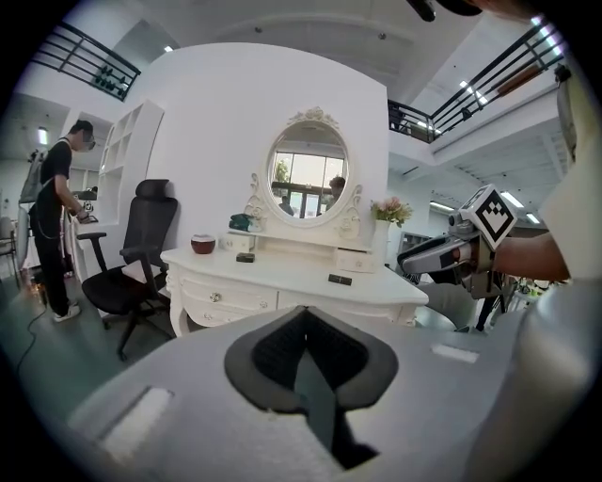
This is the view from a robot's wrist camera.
Q1. Give an estimate of the distance between the surface at (362, 137) and the surface at (212, 186). [cm]
A1. 99.1 cm

Q2. At what distance from the camera does the surface at (212, 186) appear in cm?
A2. 81.3 cm

Q3. Find the distance between the surface at (216, 317) and the camera. [cm]
A3. 43.2 cm

Q4. Tell me the distance between the camera and the surface at (348, 229). [cm]
A4. 74.7 cm

Q5. Along the viewing direction, how far away is the surface at (402, 322) in cm?
A5. 38.3 cm

Q6. Work out how far the surface at (239, 133) is from the camera's viewpoint. [cm]
A6. 74.7 cm

Q7. Please report the distance between the lens and the surface at (186, 179). [cm]
A7. 83.1 cm

